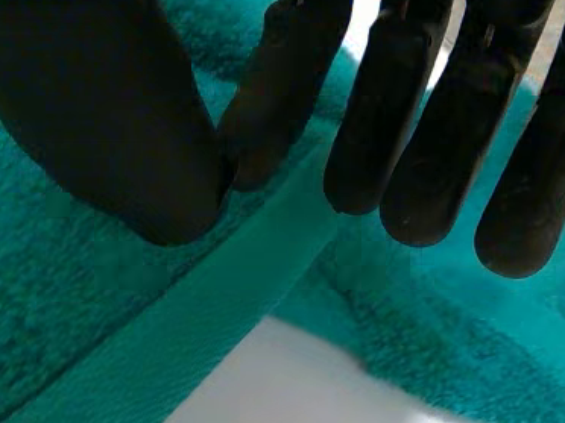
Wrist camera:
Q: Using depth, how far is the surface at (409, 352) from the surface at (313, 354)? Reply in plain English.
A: A string stretched from the surface at (409, 352) to the surface at (313, 354) would measure 2.7 centimetres.
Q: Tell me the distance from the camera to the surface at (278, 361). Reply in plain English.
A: The picture puts the surface at (278, 361) at a depth of 13.9 centimetres.
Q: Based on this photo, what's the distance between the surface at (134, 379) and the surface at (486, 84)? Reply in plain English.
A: Measured point to point, the surface at (134, 379) and the surface at (486, 84) are 9.0 centimetres apart.
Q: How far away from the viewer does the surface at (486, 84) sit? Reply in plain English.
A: The range from the camera to the surface at (486, 84) is 12.2 centimetres.
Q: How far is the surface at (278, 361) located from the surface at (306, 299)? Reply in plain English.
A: Taking depth into account, the surface at (278, 361) and the surface at (306, 299) are 1.9 centimetres apart.
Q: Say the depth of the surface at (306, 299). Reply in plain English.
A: The camera's distance to the surface at (306, 299) comes out to 15.1 centimetres.
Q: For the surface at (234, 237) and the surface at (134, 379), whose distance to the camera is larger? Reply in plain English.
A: Out of the surface at (234, 237) and the surface at (134, 379), the one further from the camera is the surface at (234, 237).
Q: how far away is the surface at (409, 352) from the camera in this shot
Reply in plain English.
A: The camera sees the surface at (409, 352) at a depth of 15.5 centimetres.
